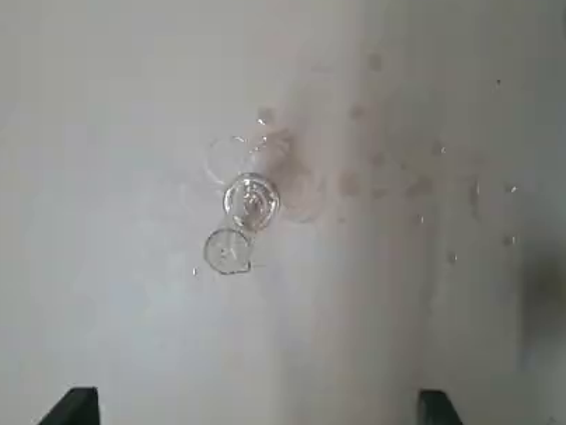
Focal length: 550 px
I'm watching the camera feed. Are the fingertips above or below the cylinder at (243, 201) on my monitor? below
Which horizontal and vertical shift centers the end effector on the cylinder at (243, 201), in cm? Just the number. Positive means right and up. -5.1, 1.8
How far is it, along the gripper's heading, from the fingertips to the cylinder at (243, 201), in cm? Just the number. 43.3
